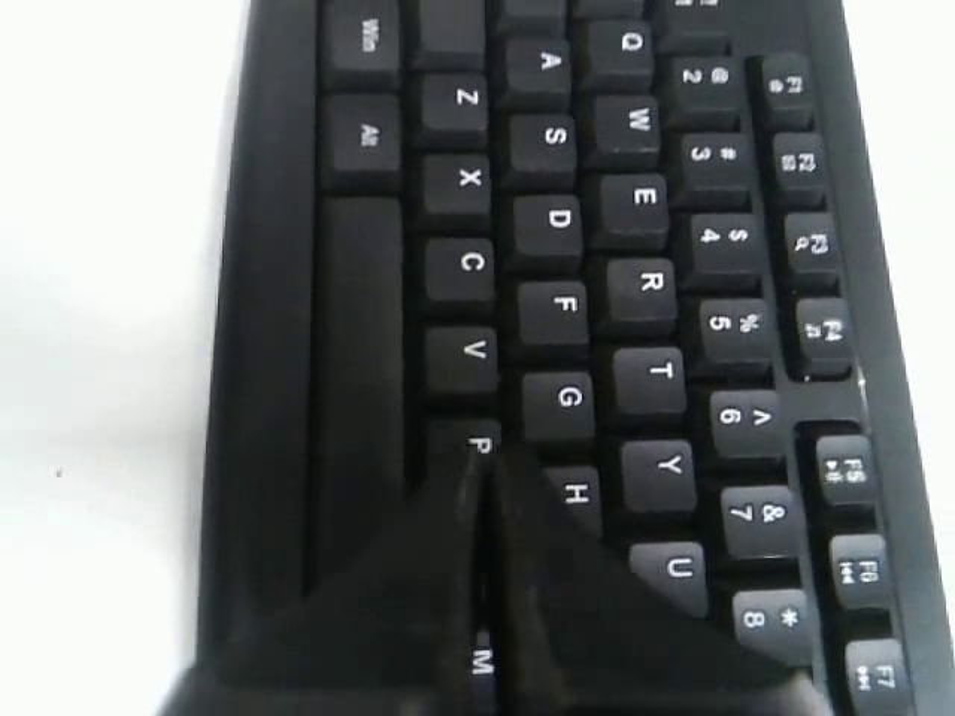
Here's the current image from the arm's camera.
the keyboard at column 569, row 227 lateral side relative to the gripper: Right
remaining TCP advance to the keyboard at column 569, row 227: 5.2 cm
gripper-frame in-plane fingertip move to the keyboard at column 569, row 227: 1.9 cm right, 3.9 cm up
